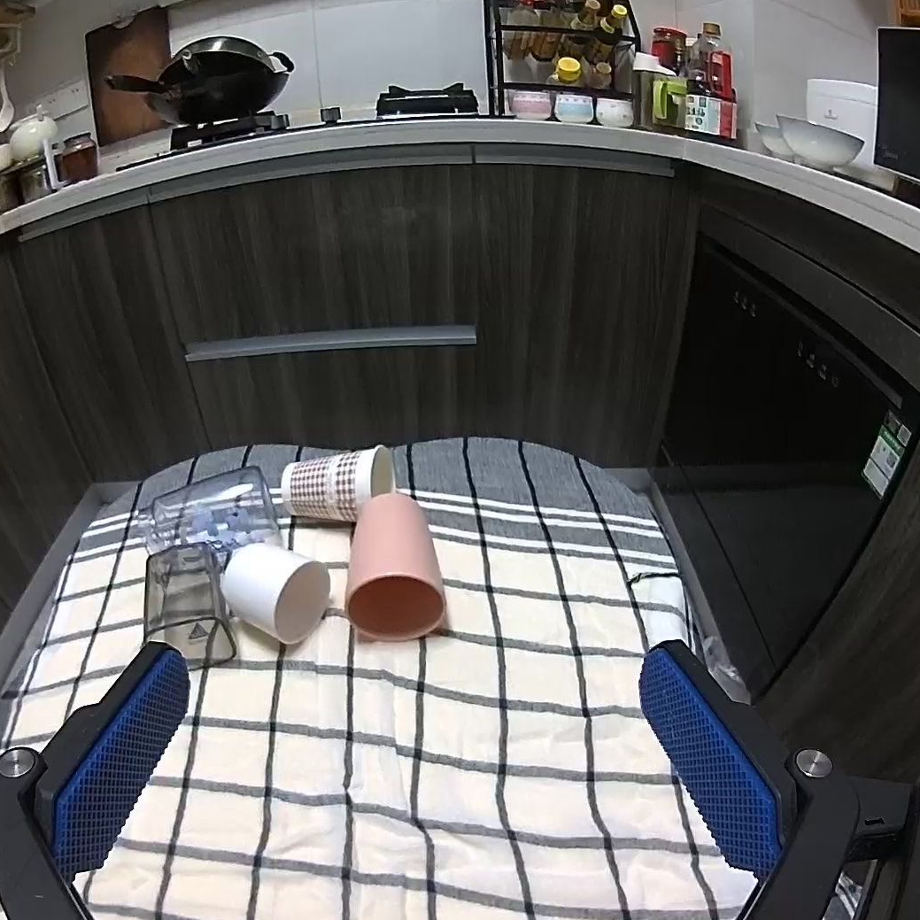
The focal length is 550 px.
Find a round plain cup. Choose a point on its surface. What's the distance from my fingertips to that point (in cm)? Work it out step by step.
Where the fingertips would meet: pixel (418, 640), depth ≈ 12.9 cm
Round plain cup: pixel (278, 592), depth ≈ 38.1 cm
Ahead = object depth - fingertip depth = 38.1 - 12.9 = 25.2 cm
Right of the fingertips ≈ -9.9 cm
Down from the fingertips ≈ 3.8 cm
Distance = sqrt(ahead^2 + right^2 + down^2) = sqrt(25.2^2 + (-9.9)^2 + 3.8^2) = 27.3 cm
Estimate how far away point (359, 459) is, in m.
0.487
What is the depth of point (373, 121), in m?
0.782
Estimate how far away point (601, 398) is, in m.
1.086
